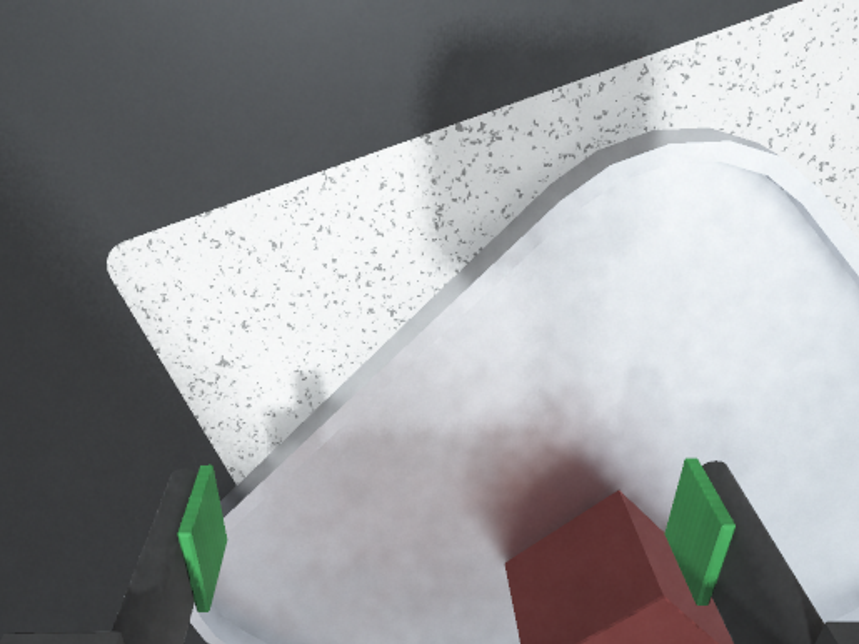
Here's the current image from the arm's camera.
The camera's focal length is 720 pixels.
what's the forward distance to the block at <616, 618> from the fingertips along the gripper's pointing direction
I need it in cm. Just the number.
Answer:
5.3
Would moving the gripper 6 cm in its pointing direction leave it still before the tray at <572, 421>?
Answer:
Yes
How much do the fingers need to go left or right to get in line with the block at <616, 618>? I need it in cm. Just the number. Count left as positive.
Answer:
-6.5
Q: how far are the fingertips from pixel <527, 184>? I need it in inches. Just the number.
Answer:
4.5
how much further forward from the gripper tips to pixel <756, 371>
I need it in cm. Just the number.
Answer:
10.5
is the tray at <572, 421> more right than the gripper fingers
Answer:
Yes
